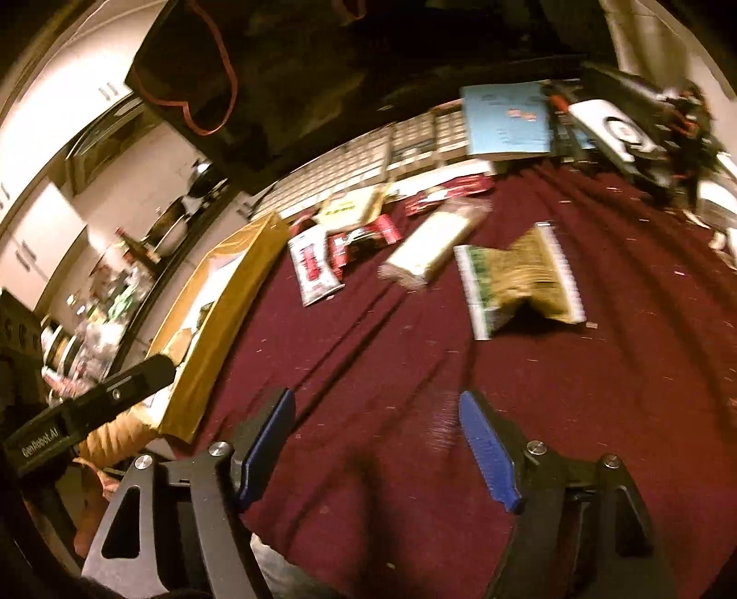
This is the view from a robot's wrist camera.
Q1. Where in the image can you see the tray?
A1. (231, 304)

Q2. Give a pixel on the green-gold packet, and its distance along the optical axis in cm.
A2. (521, 277), 12.7 cm

